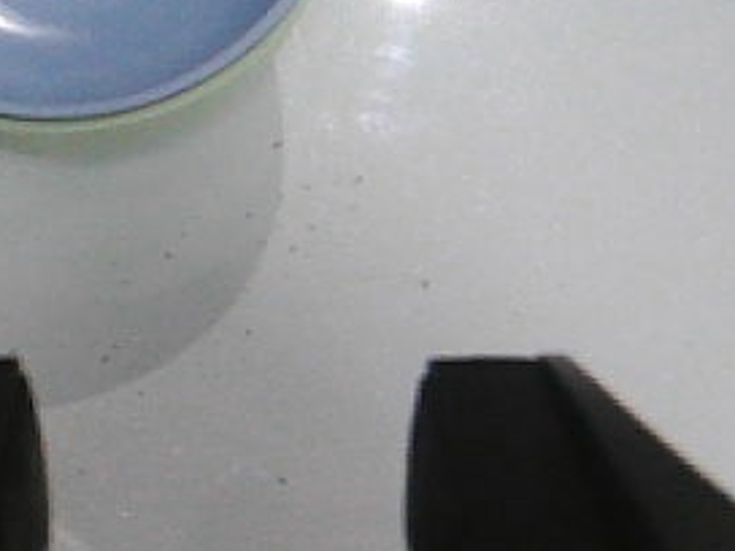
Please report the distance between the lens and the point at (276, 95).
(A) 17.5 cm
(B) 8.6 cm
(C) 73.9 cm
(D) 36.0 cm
D
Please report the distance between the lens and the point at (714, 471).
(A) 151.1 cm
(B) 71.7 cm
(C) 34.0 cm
C
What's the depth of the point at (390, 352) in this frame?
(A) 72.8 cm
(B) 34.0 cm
B
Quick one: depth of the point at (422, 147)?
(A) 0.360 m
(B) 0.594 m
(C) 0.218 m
A
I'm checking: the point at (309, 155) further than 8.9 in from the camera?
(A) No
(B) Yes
B
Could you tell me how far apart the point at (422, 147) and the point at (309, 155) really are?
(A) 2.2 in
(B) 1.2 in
B
